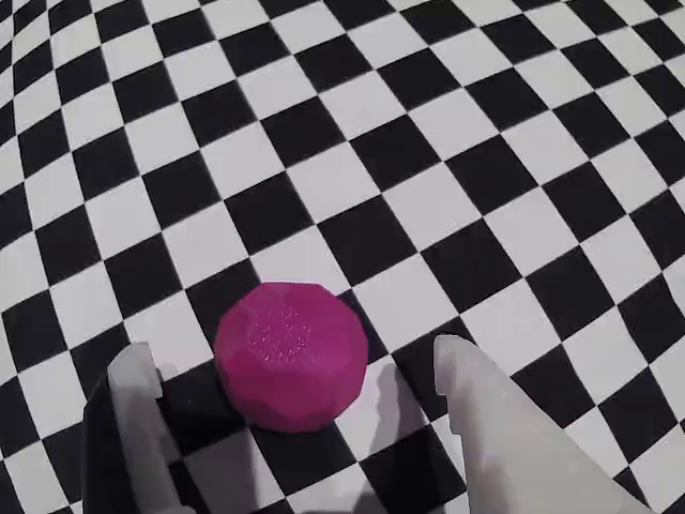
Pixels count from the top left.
To fit around the pink ball, the fingers should spread 3.3 centimeters.
From where the picture was taken, the pink ball is about 11.3 centimeters away.
